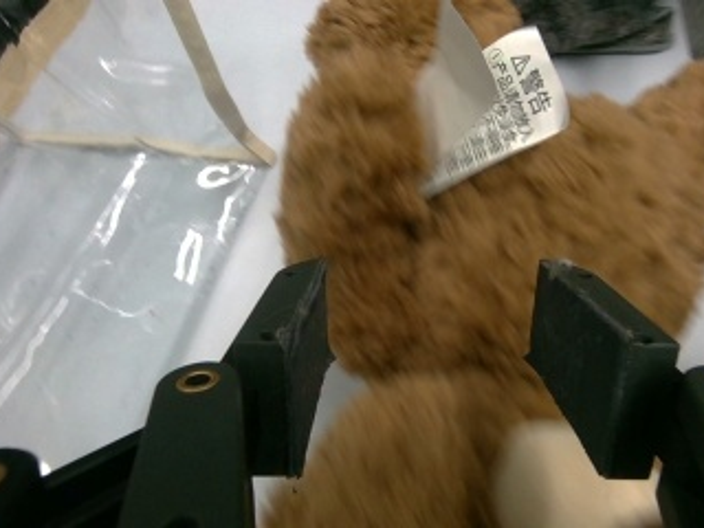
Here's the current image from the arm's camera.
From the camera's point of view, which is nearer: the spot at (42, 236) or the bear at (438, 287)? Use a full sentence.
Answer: Between the bear at (438, 287) and the spot at (42, 236), the nearer to the camera turns out to be the bear at (438, 287).
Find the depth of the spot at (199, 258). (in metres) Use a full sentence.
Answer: Measured from the camera, the spot at (199, 258) is 0.293m away.
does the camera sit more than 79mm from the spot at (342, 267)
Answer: yep
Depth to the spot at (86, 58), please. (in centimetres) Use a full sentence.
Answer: Looking through the camera, the spot at (86, 58) is about 40.9cm away.
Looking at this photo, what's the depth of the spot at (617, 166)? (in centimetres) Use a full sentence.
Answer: The estimated depth of the spot at (617, 166) from the camera is 16.6cm.
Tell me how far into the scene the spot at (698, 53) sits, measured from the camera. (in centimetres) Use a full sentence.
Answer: Seen from the camera, the spot at (698, 53) lies at a depth of 117.1cm.
